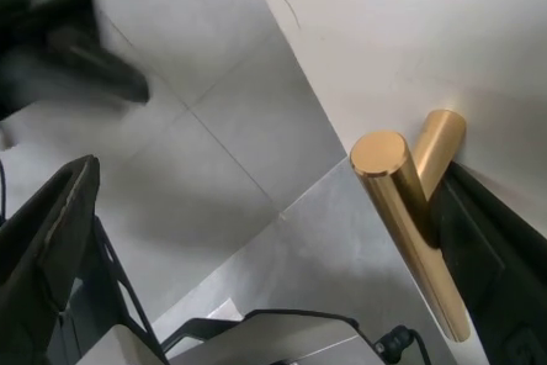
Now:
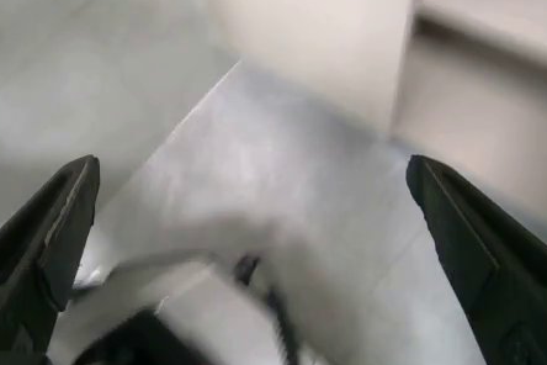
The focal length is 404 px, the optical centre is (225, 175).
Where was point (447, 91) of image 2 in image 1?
out of view
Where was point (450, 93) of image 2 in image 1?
out of view
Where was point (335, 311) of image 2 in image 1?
out of view
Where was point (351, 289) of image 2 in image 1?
out of view
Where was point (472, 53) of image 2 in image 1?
out of view
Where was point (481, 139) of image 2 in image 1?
out of view
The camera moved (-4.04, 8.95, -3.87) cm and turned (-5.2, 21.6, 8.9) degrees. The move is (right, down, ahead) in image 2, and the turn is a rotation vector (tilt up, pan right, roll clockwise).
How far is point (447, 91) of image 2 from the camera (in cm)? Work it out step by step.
Match in image 1: out of view, so can't triangulate
Estimated depth ≈ 59.0 cm
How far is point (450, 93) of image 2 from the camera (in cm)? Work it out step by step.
Match in image 1: out of view, so can't triangulate
Estimated depth ≈ 58.8 cm
